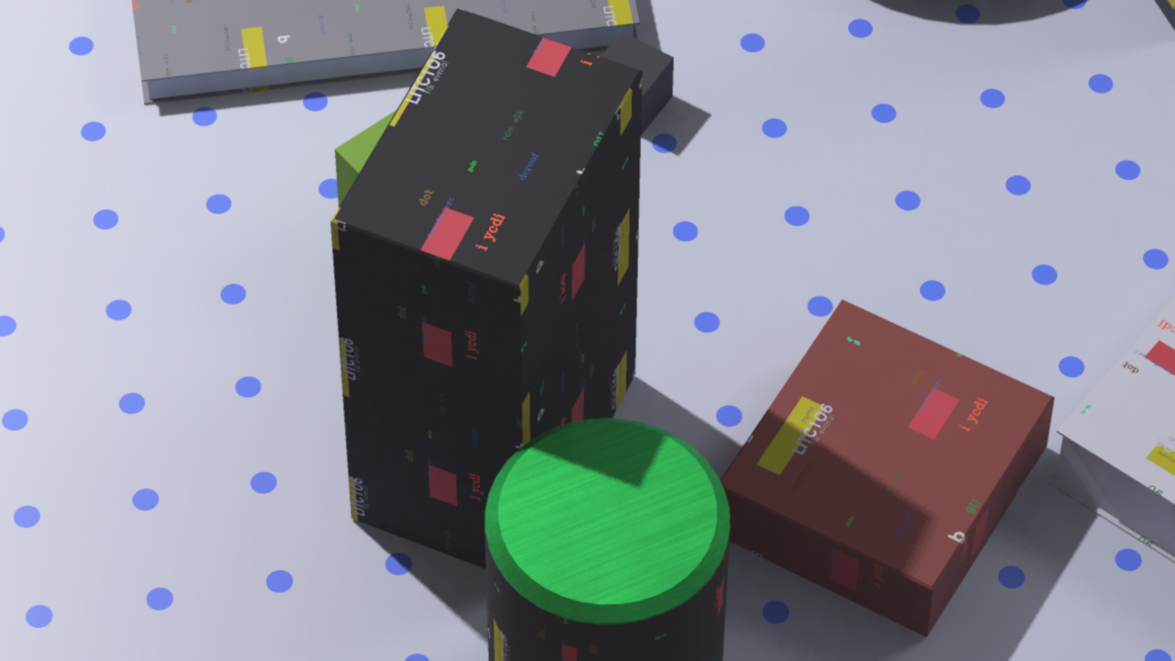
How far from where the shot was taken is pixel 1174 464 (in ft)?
4.722

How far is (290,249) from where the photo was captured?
152.8 cm

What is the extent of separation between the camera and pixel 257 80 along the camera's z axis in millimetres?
1566

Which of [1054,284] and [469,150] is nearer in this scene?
[469,150]

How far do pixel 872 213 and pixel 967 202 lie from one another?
0.111 feet

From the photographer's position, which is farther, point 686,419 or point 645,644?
point 686,419

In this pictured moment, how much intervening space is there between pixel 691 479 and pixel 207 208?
0.888ft

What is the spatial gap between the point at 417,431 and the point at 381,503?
0.170 ft

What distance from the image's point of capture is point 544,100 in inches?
53.43

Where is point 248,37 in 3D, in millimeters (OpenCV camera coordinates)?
(-120, -104, 1565)

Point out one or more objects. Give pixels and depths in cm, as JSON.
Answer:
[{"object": "box", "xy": [485, 274], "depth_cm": 131.9}]

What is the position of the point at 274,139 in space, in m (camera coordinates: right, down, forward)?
(-0.110, -0.067, 1.556)

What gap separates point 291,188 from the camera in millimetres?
1543

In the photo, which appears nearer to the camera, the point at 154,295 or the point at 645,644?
the point at 645,644

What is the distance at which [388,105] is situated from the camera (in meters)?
1.565

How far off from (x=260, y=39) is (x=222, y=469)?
0.174 metres

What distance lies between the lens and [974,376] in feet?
4.793

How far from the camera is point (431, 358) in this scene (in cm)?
136.6
